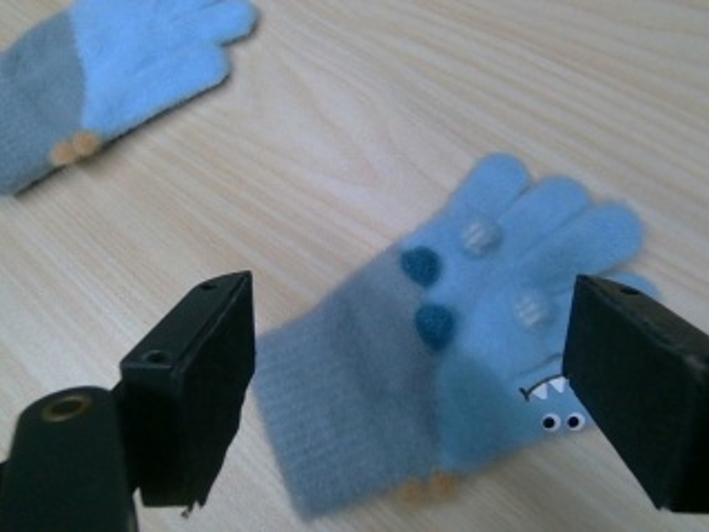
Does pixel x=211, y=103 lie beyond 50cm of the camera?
No.
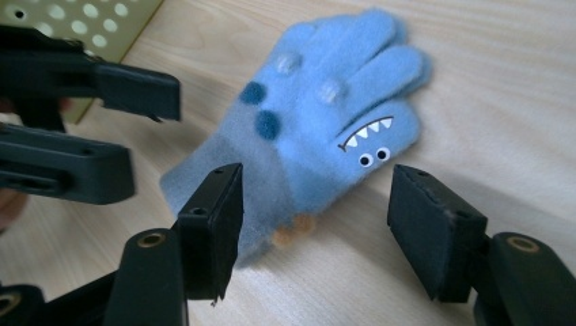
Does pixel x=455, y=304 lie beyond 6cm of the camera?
Yes.
